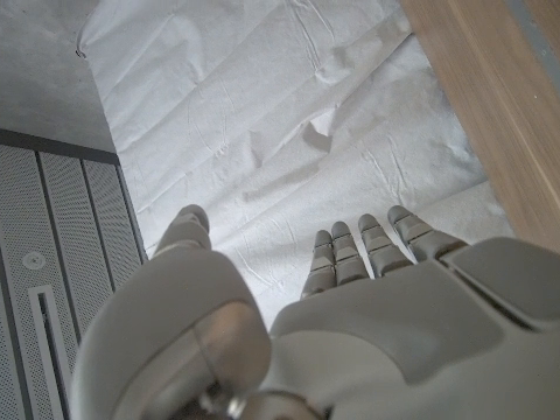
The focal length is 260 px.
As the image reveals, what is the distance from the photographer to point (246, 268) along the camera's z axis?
67.2cm

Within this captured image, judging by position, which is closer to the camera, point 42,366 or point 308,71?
point 308,71

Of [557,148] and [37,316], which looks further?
[37,316]

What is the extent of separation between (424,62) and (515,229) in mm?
338

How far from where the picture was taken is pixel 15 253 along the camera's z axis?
113.9 centimetres

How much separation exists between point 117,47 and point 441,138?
104.7 centimetres

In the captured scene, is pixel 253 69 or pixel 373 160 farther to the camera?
pixel 253 69

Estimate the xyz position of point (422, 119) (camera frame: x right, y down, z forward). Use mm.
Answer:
(294, -170, 543)

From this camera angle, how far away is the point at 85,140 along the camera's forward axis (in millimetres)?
1603

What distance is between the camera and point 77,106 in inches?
53.31

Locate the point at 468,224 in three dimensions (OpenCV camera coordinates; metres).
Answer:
(0.359, 0.026, 0.499)

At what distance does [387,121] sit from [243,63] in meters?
0.39

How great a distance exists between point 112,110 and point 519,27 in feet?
3.46

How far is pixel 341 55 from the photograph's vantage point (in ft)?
1.99

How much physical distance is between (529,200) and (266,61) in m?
0.59

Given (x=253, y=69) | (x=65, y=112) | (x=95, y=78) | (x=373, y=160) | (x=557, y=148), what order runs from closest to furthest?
1. (x=557, y=148)
2. (x=373, y=160)
3. (x=253, y=69)
4. (x=95, y=78)
5. (x=65, y=112)

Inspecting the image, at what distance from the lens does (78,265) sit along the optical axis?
1317 mm

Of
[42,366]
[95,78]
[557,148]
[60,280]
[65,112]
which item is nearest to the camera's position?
[557,148]

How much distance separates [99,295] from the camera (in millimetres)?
1349

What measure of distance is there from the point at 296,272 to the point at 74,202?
1.43 m

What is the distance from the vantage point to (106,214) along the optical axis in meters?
1.54

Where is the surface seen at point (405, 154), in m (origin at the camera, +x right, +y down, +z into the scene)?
(0.267, -0.108, 0.560)

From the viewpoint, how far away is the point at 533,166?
34.6cm
